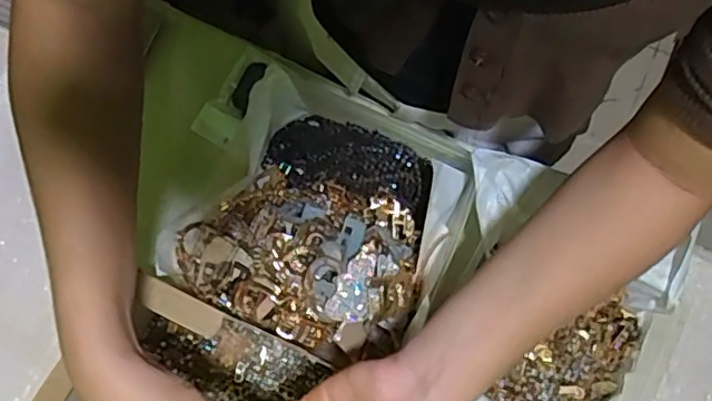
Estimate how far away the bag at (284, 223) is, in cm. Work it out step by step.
Endpoints: (171, 223), (401, 342)
Actual size ≈ 21.5 cm
Size in pixels = √((401 − 171)² + (342 − 223)²) = 259 px
Focal length ≈ 630 px
Depth = focal length × actual size ÷ size in pixels = 630 × 21.5 ÷ 259 = 52.3 cm
